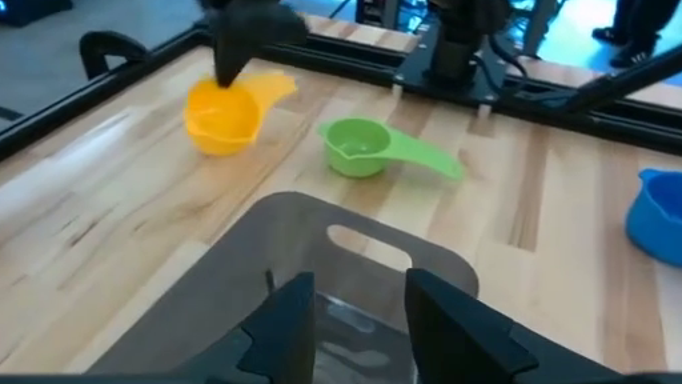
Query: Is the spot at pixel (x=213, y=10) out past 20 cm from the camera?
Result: Yes
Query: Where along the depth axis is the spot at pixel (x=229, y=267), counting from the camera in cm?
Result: 25.0 cm
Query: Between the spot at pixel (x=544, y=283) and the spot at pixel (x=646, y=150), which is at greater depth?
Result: The spot at pixel (x=646, y=150)
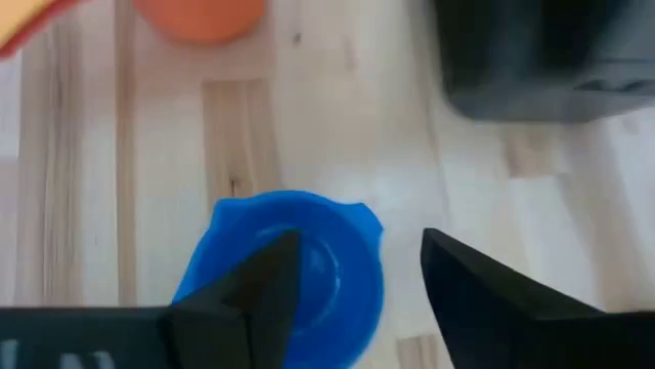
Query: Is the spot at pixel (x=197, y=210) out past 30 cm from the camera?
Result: No
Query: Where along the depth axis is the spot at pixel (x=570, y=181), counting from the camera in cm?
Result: 20.8 cm
